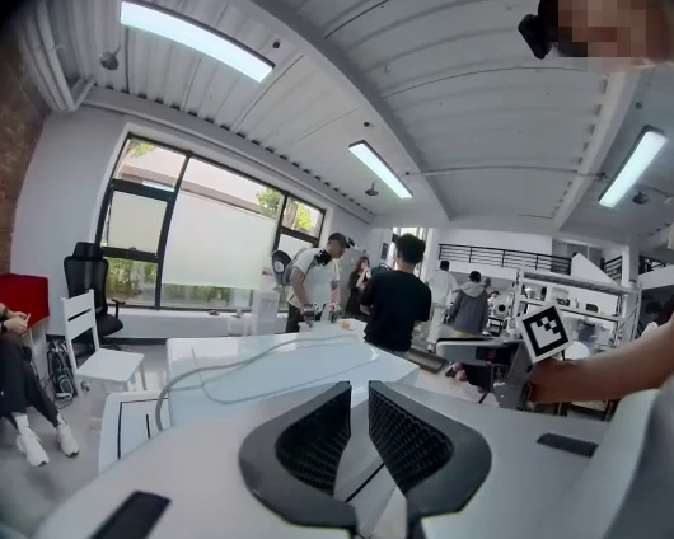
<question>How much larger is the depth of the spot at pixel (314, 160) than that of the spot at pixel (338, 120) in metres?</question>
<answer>approx. 0.93 m</answer>
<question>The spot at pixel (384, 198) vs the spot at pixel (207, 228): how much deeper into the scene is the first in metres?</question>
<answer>approx. 1.00 m</answer>
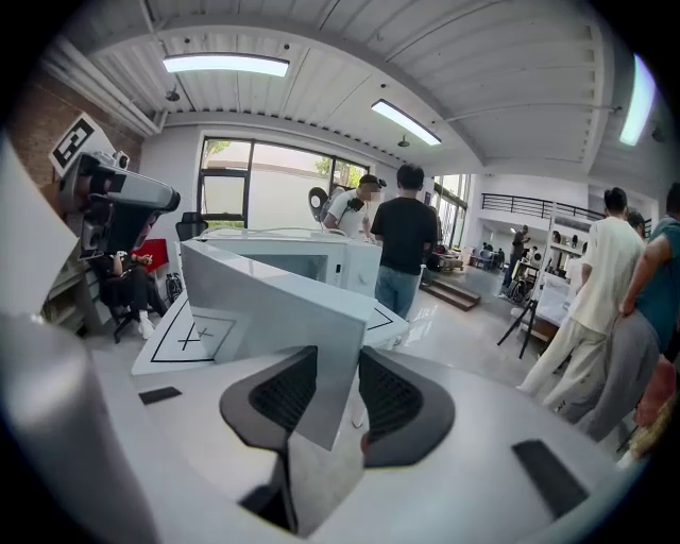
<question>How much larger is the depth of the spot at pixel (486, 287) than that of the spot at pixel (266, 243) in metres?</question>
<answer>approx. 2.86 m</answer>
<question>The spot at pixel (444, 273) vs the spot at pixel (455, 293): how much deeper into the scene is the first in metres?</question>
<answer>approx. 1.10 m</answer>
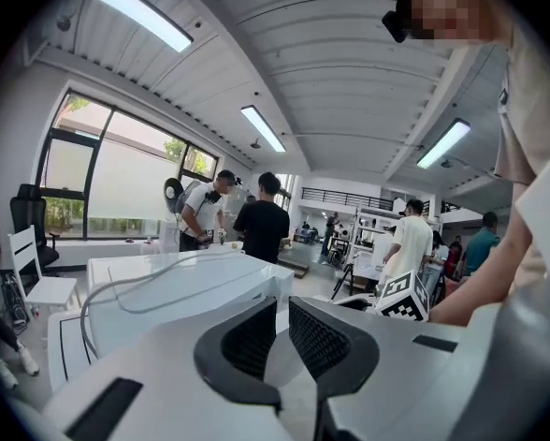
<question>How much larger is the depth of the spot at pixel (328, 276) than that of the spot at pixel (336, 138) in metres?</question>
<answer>approx. 1.12 m</answer>
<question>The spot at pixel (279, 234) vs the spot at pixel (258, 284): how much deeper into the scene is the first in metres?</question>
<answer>approx. 0.90 m</answer>
